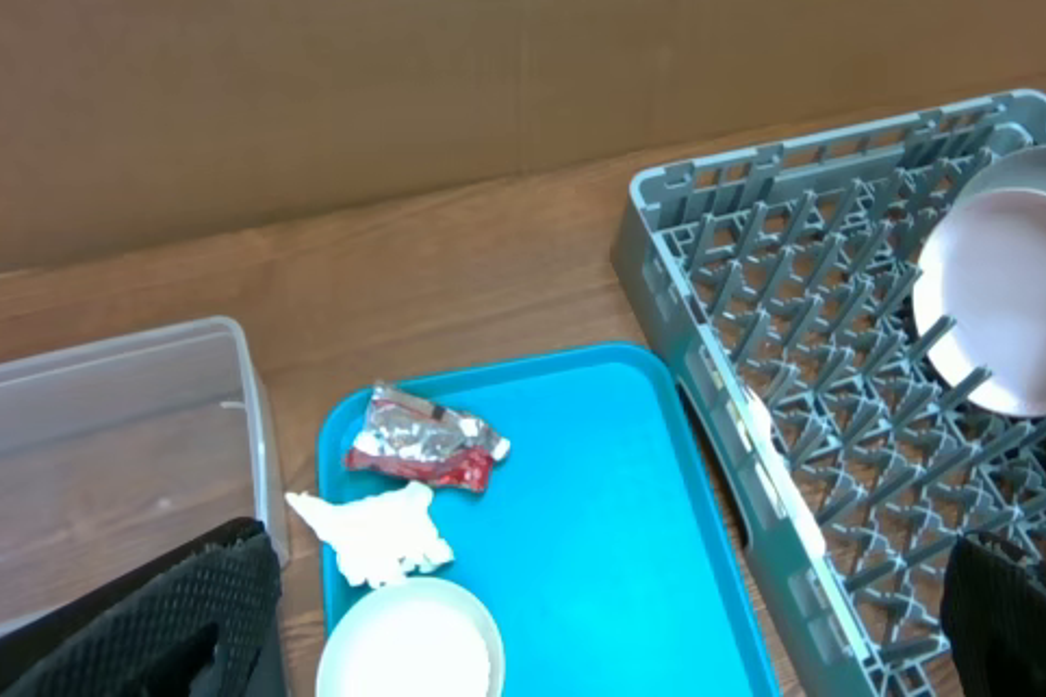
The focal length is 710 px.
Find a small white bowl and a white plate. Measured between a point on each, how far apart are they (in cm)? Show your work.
Small white bowl: at (352, 661), depth ≈ 48.4 cm
White plate: at (1023, 276), depth ≈ 60.7 cm
Gap in the image plane ≈ 60.0 cm
Depth gap = 60.7 - 48.4 = 12.3 cm
Total distance = sqrt(gap in the image plane^2 + depth gap^2) = sqrt(60.0^2 + 12.3^2) = 61.2 cm
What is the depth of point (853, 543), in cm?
57.0
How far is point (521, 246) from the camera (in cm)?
71.4
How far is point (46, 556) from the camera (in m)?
0.518
